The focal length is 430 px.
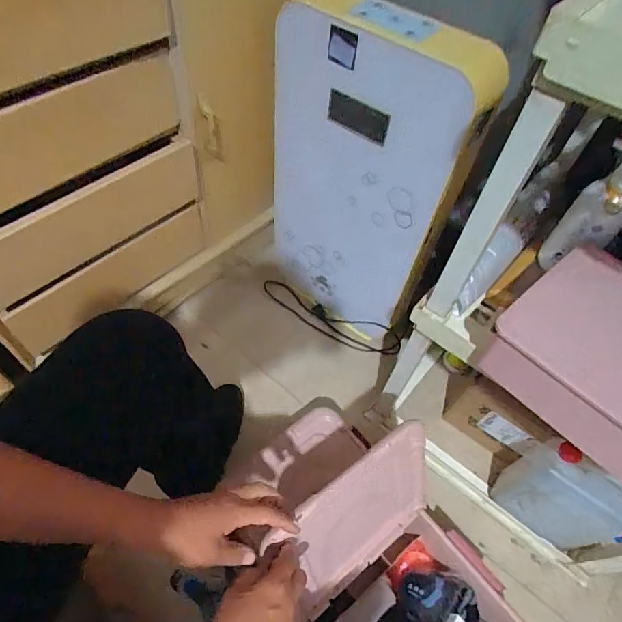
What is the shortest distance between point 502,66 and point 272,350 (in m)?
0.70

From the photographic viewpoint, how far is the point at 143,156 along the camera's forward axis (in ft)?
2.38

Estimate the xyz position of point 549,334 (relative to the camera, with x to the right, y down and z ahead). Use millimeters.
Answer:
(317, 33, 587)

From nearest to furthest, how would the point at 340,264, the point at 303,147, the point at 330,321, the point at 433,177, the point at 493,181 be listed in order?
the point at 493,181, the point at 433,177, the point at 303,147, the point at 340,264, the point at 330,321

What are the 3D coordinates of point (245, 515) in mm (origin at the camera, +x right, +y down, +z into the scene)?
(-67, 207, 416)

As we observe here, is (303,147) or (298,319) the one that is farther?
(298,319)

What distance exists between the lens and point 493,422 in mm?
843

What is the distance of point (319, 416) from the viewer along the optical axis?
78.6cm

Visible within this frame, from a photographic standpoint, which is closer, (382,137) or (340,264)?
(382,137)

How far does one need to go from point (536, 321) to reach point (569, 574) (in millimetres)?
538

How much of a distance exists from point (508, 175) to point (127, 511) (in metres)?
0.49

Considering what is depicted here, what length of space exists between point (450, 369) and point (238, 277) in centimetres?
56.4

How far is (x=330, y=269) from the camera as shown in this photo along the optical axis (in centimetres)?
97.6

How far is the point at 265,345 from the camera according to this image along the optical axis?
104.9 cm

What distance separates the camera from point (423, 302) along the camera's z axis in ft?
2.06

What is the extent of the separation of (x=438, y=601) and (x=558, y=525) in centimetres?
28.8

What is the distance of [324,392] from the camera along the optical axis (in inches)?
37.76

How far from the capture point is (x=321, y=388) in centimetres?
96.5

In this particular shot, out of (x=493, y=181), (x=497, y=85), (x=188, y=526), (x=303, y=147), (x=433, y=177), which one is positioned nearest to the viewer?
(x=188, y=526)

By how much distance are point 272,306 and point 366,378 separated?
0.31m

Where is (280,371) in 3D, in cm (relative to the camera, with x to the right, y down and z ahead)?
(-7.3, 14.2, 99.5)

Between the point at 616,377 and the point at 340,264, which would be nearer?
the point at 616,377

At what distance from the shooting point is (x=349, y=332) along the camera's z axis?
1050 millimetres
